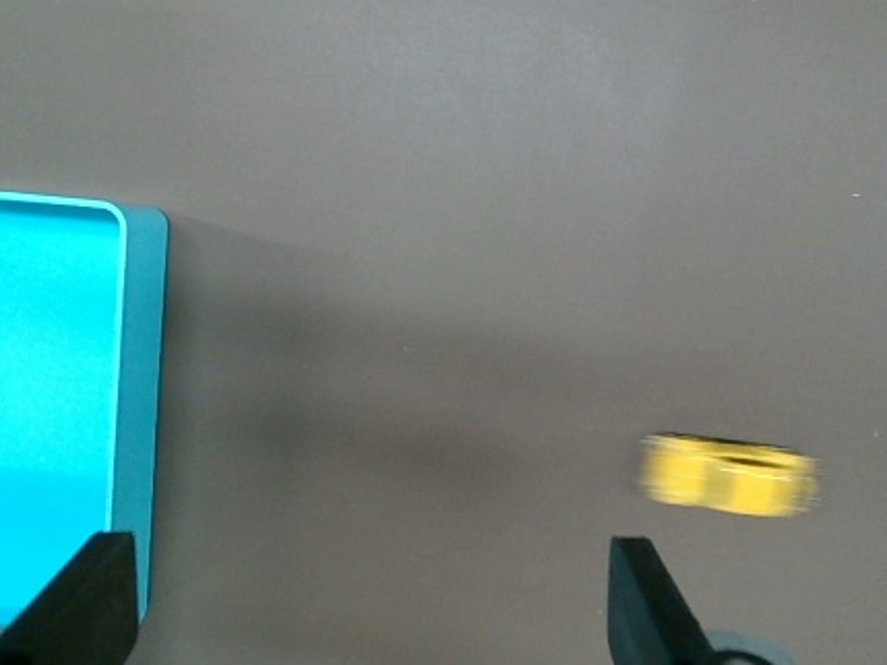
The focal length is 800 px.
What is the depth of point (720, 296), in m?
0.561
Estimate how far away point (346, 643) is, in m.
0.587
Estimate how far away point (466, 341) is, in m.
0.565
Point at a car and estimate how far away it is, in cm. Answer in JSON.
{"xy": [730, 473], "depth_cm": 56.8}
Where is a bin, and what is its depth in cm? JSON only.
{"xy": [143, 366], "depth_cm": 52.5}
